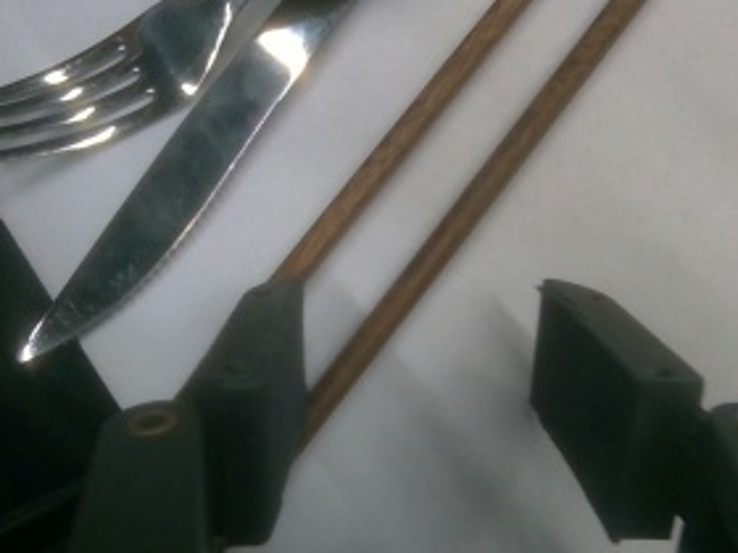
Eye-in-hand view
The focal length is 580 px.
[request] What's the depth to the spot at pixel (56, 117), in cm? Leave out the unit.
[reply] 12.3
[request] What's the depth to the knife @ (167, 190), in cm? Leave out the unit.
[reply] 11.8
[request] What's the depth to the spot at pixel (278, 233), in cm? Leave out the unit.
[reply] 11.8
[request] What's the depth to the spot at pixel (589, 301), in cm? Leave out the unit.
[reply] 8.7
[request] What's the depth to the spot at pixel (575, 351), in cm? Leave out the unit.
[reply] 8.1
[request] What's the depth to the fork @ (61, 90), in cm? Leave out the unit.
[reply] 12.5
